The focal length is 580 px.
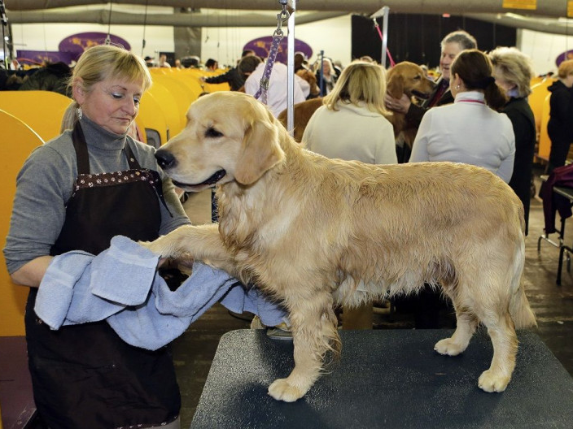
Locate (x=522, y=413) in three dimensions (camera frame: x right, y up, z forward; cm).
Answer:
(67, -57, 163)

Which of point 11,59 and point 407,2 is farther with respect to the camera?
point 407,2

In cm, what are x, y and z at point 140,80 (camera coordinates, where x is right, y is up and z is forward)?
(-48, 45, 191)

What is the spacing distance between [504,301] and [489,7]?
15.9 meters

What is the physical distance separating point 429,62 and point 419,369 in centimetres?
2330

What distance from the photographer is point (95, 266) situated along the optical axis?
153 centimetres

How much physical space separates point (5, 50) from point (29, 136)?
2417mm

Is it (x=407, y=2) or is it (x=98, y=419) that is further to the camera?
(x=407, y=2)

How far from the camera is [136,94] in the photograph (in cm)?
191

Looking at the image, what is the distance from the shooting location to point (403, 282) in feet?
5.83

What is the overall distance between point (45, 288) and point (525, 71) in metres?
3.22

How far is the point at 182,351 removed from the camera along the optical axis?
3720 millimetres

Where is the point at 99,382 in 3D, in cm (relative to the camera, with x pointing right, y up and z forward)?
(-61, -55, 187)

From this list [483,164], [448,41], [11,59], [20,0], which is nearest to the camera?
[483,164]

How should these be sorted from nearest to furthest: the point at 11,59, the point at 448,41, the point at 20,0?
1. the point at 448,41
2. the point at 11,59
3. the point at 20,0

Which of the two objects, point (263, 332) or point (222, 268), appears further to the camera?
point (263, 332)

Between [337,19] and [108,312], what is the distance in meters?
23.9

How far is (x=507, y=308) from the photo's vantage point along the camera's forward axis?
5.73ft

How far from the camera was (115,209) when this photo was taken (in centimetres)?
184

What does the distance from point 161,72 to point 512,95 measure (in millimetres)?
7851

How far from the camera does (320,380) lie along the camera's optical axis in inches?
71.1

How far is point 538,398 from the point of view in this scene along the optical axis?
5.59 feet

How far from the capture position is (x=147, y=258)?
1.57 metres
